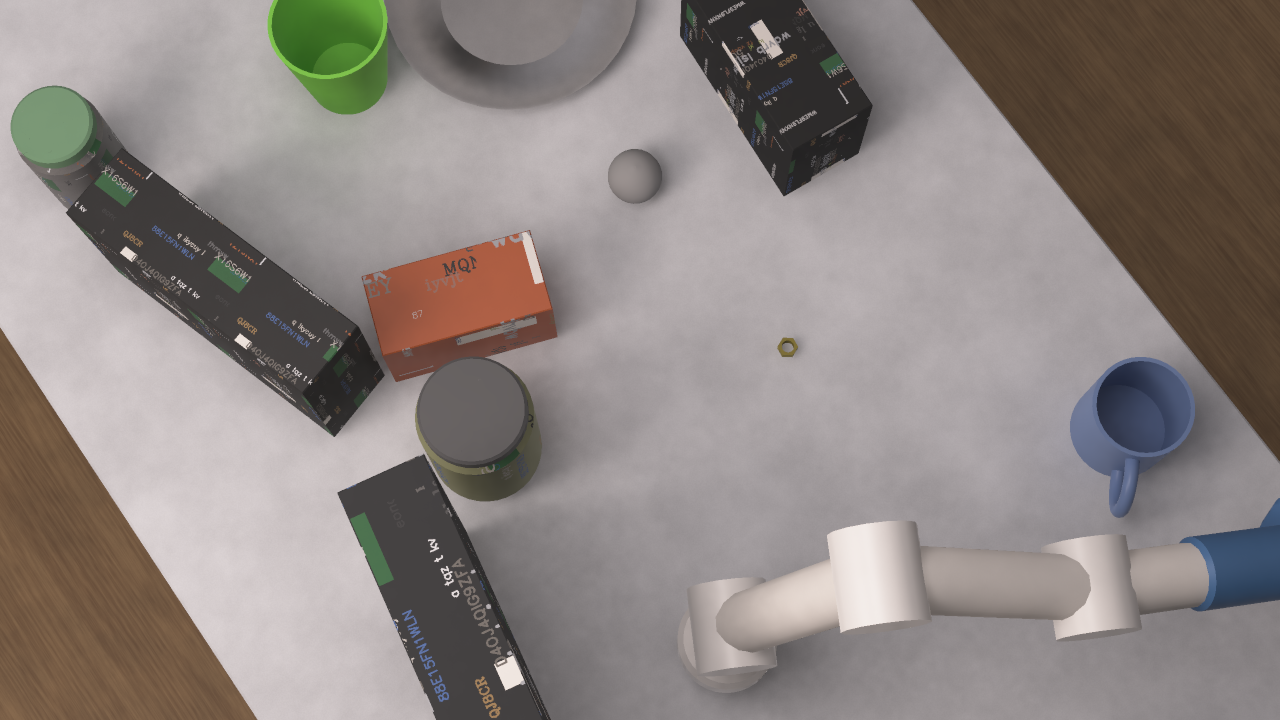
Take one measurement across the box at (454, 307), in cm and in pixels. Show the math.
Physical span ≈ 12.0 cm
Opposite edges: (376, 329), (544, 283)
Span in pixels = √((544 - 376)² + (329 - 283)²) = 174 px
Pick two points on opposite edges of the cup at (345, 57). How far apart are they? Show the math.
Physical span ≈ 8.1 cm
Opposite edges: (279, 57), (387, 57)
Span in pixels = 387 - 279 = 108 px
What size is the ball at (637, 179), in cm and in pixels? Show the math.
Physical span ≈ 3.9 cm
Opposite edges: (615, 157), (653, 195)
Span in pixels = √((653 - 615)² + (195 - 157)²) = 54 px
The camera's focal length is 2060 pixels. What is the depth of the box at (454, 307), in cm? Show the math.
Depth = focal length · physical span / span in pixels = 2060 · 12.0 / 174 = 142.1 cm
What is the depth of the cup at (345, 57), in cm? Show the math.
Depth = focal length · physical span / span in pixels = 2060 · 8.1 / 108 = 154.5 cm
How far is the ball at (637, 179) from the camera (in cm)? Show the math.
Depth = focal length · physical span / span in pixels = 2060 · 3.9 / 54 = 148.8 cm
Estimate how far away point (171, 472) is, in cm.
147.7
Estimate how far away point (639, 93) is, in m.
1.545
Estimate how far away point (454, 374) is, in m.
1.361
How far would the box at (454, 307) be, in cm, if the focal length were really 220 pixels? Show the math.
Depth = focal length · physical span / span in pixels = 220 · 12.0 / 174 = 15.2 cm
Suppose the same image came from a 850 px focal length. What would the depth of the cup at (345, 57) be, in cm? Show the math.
Depth = focal length · physical span / span in pixels = 850 · 8.1 / 108 = 63.8 cm
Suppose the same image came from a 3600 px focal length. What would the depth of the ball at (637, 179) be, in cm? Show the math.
Depth = focal length · physical span / span in pixels = 3600 · 3.9 / 54 = 260.0 cm
